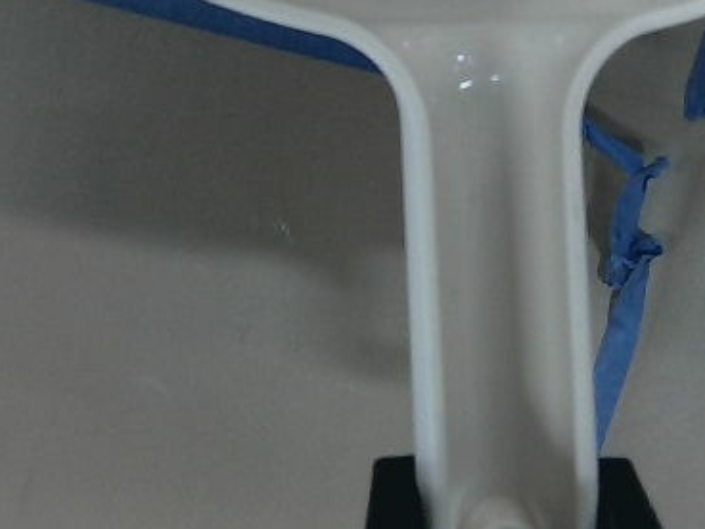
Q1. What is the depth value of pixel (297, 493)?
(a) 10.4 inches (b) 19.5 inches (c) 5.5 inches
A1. (a)

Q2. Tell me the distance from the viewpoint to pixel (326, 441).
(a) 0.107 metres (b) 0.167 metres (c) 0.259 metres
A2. (c)

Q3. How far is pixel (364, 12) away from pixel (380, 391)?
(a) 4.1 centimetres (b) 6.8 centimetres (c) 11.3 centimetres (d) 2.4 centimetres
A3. (c)

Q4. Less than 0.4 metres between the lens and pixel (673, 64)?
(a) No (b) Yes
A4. (b)

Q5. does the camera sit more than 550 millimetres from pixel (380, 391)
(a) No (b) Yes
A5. (a)

